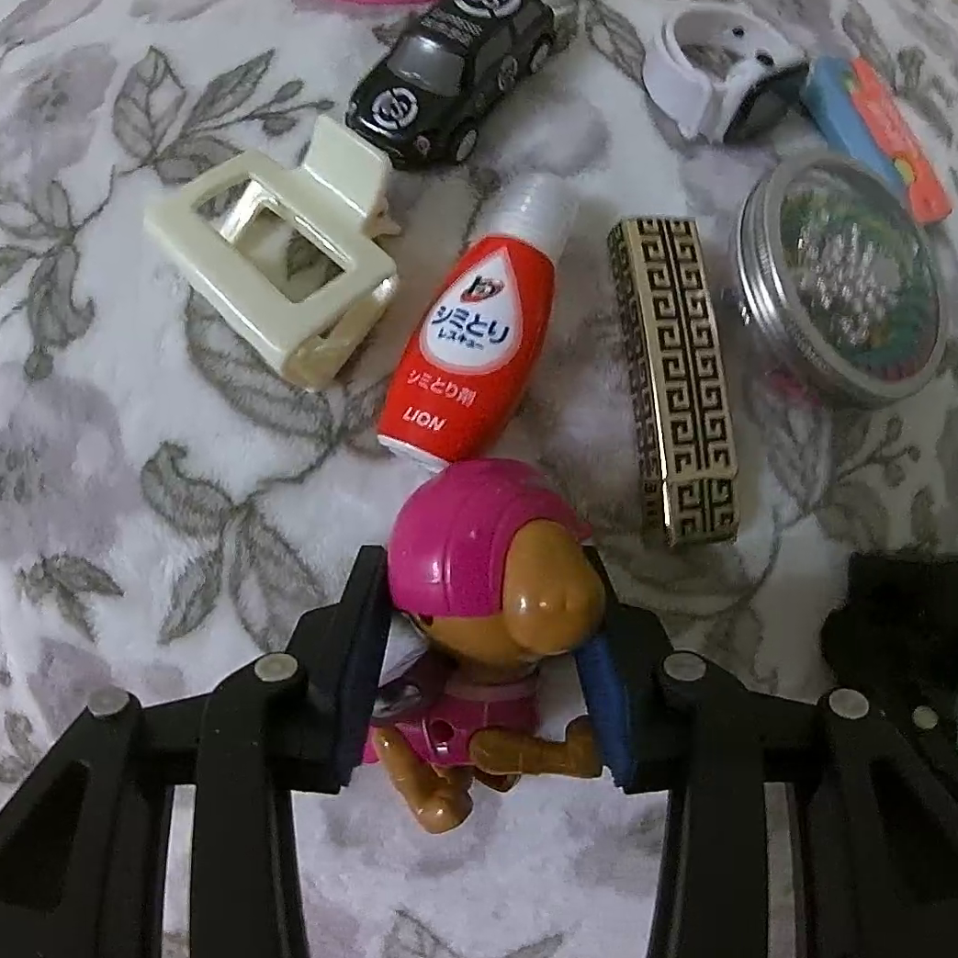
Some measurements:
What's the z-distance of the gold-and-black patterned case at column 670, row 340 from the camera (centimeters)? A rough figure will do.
The gold-and-black patterned case at column 670, row 340 has a depth from the camera of 12 cm.
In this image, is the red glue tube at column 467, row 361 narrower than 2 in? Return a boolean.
True
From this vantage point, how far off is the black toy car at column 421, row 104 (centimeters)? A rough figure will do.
The black toy car at column 421, row 104 lies at roughly 13 cm from the camera.
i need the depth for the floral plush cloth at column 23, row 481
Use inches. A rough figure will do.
The camera sees the floral plush cloth at column 23, row 481 at a depth of 5 in.
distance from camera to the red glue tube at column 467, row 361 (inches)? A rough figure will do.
The red glue tube at column 467, row 361 appears at a camera distance of 5 in.
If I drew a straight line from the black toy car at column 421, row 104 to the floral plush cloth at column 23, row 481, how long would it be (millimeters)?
The segment joining the black toy car at column 421, row 104 and the floral plush cloth at column 23, row 481 has a length of 149 mm.
